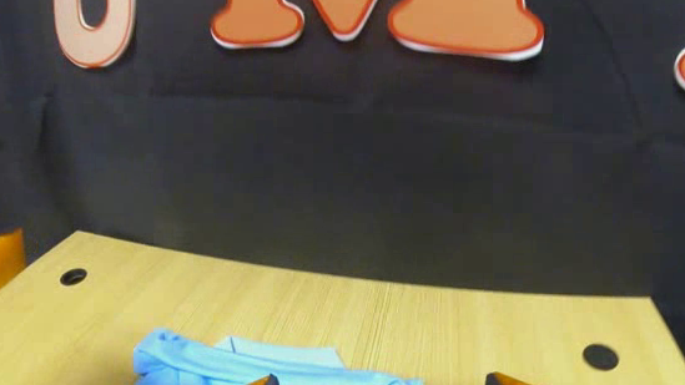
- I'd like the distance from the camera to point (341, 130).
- About 44.5 centimetres.
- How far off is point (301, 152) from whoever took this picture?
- About 47.5 centimetres.
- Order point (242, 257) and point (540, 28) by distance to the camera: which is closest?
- Point (540, 28).
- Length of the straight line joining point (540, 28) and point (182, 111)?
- About 43.9 centimetres.
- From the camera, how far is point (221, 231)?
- About 58.5 centimetres.
